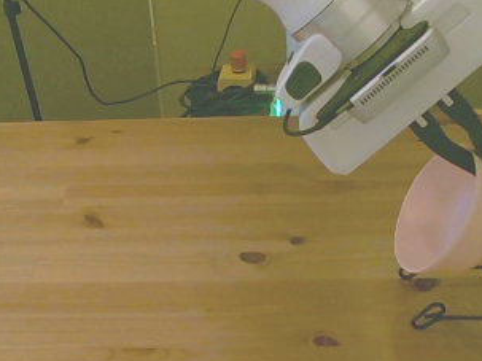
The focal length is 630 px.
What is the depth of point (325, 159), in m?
0.55
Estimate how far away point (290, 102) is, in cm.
52.1
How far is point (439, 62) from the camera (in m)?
0.51
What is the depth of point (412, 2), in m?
0.49
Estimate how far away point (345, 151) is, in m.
0.55
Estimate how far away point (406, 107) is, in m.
0.52
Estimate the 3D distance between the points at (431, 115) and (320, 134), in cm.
9.4
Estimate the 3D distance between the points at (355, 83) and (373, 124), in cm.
3.9
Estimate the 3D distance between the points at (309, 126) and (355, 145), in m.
0.04
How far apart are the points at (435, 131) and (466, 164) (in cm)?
4.2
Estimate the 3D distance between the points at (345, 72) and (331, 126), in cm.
4.9
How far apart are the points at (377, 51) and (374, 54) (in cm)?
0.7
